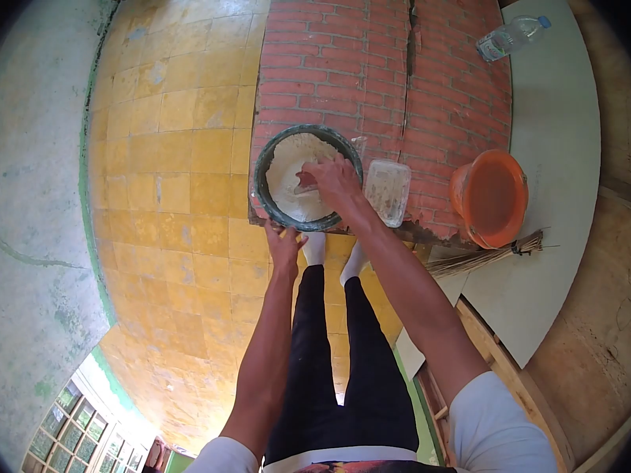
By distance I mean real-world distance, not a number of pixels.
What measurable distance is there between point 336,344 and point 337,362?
15.0cm

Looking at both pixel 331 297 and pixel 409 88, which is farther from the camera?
pixel 331 297

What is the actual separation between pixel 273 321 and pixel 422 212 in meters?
0.514

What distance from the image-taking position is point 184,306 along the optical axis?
47.84 inches

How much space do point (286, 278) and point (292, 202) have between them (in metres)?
0.230

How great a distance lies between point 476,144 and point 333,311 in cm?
104.6

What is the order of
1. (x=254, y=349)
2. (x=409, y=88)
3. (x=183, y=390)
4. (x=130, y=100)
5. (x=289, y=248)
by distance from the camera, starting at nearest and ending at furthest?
(x=254, y=349) → (x=289, y=248) → (x=409, y=88) → (x=130, y=100) → (x=183, y=390)

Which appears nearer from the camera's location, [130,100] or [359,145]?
[359,145]

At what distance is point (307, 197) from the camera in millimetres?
618

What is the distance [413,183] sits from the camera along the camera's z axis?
633 mm

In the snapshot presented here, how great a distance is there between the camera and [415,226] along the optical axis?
0.666 meters

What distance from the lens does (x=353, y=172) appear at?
1.509 feet

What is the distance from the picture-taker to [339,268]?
3.723ft

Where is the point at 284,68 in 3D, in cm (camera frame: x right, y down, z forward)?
(-7.7, -44.4, 52.3)

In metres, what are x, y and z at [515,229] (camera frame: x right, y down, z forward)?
(0.582, -0.029, 0.527)

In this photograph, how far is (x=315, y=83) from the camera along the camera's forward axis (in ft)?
1.773

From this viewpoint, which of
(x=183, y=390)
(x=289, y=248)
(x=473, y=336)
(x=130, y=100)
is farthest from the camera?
(x=183, y=390)

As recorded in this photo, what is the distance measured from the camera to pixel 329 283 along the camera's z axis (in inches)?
46.70

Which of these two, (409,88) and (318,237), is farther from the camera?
(318,237)

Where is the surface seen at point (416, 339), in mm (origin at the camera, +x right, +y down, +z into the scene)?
(146, 145, 302)

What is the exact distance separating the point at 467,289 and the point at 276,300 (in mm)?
764

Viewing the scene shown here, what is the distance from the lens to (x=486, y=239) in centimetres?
52.2

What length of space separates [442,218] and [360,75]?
47.3 cm
